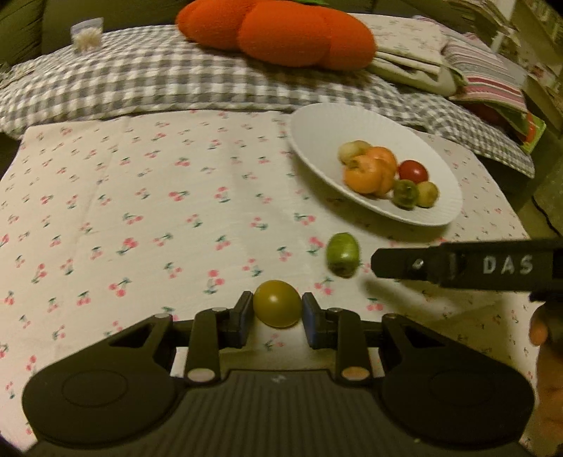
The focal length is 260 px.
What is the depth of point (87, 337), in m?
0.132
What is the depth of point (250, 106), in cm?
31.6
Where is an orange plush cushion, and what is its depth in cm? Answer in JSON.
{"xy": [281, 31], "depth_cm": 26.7}
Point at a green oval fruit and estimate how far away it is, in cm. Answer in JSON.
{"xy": [342, 254], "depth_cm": 18.8}
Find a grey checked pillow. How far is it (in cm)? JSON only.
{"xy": [158, 81], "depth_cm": 28.0}
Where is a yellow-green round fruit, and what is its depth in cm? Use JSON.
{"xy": [277, 303], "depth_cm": 14.9}
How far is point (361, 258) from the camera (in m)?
0.212
